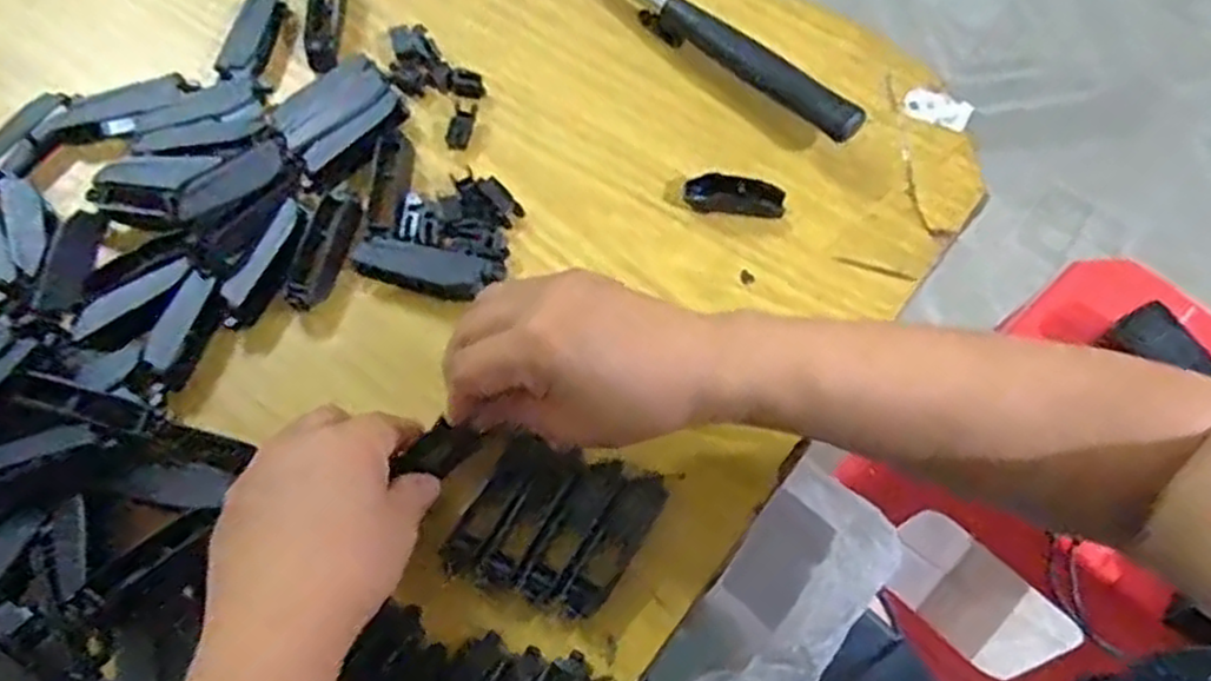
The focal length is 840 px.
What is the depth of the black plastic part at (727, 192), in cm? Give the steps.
Edges: (681, 190), (785, 199)
Physical size ~ 5.4 cm
Size in pixels = sqrt((785 - 681)**2 + (199 - 190)**2) = 104 px
Depth = focal length * physical size / size in pixels = 840 * 5.4 / 104 = 43.6 cm
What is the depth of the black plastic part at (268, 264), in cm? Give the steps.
Edges: (306, 212), (223, 324)
Physical size ~ 6.9 cm
Size in pixels = sqrt((306 - 223)**2 + (324 - 212)**2) = 139 px
Depth = focal length * physical size / size in pixels = 840 * 6.9 / 139 = 41.7 cm
